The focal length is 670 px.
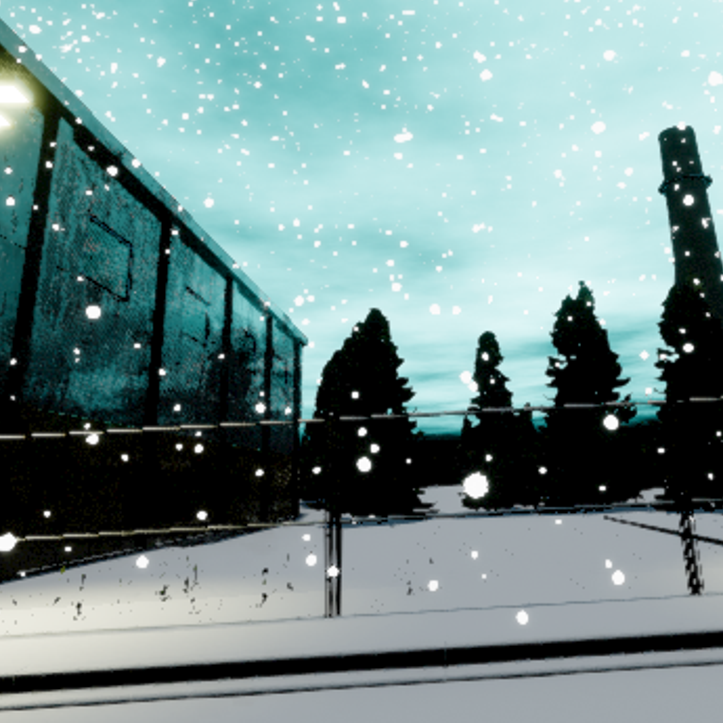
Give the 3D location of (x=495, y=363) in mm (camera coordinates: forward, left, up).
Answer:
(43062, -8911, 32)

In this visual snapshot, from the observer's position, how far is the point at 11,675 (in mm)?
8981

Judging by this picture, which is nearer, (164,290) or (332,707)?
(332,707)

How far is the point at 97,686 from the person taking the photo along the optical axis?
28.9ft

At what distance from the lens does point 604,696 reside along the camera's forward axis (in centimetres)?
689

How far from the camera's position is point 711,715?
6042 mm

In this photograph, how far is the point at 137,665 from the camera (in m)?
8.80

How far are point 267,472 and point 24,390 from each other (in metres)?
30.0

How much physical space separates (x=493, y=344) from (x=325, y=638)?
35.4 metres

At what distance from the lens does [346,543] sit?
27.5 meters

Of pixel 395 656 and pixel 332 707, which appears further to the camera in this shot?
pixel 395 656

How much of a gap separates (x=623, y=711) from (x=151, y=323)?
30.0 metres

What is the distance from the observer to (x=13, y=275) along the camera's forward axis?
23135 millimetres

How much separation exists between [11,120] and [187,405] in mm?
23948

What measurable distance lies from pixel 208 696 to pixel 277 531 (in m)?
38.9

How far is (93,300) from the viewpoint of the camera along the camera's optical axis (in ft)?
92.0

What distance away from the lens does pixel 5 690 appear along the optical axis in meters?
8.96

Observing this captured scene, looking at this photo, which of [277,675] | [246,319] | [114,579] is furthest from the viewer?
[246,319]

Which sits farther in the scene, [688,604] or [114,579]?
[114,579]

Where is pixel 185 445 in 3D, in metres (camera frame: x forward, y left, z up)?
(37.45, 8.78, -4.04)

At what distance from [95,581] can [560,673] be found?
51.5 feet

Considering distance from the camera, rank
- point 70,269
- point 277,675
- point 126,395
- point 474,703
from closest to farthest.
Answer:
point 474,703, point 277,675, point 70,269, point 126,395

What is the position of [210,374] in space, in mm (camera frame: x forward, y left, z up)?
(41301, 8446, -419)
